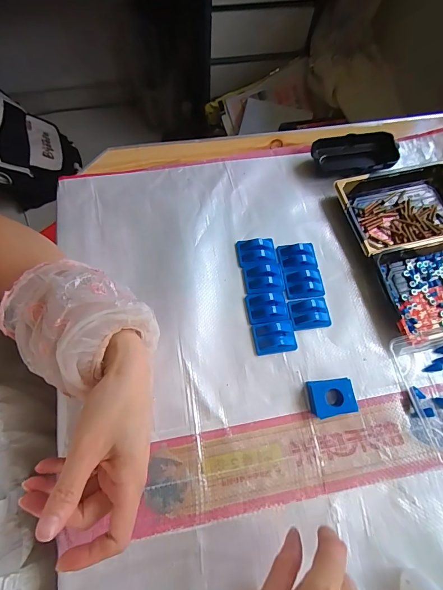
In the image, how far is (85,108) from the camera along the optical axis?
61.84 inches

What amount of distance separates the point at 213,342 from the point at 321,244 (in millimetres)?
182

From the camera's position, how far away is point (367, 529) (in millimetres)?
316

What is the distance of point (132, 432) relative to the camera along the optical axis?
260mm

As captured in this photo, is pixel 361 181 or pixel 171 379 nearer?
pixel 171 379

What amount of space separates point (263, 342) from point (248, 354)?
0.066 feet

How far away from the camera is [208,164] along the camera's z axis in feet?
1.530

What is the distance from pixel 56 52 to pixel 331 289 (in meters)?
1.495

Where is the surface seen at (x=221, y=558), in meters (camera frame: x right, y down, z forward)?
(0.000, 0.227, 0.301)

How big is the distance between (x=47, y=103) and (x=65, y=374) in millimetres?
1679

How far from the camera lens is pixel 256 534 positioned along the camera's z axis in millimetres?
306

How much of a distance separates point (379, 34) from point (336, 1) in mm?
214

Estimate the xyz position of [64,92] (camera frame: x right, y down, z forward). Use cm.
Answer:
(-67.7, -87.7, 151.1)

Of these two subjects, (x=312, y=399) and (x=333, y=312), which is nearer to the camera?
(x=312, y=399)

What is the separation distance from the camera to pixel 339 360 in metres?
0.373

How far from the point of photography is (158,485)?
31.6cm

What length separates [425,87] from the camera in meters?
1.187

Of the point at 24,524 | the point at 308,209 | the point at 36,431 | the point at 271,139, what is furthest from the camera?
the point at 271,139

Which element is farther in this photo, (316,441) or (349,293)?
(349,293)

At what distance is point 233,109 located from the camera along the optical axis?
3.798 feet

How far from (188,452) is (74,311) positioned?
168mm

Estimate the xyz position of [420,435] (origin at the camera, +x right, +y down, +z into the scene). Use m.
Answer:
(0.199, 0.140, 0.349)

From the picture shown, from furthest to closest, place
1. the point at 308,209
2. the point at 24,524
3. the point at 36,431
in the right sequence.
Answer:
the point at 308,209, the point at 36,431, the point at 24,524
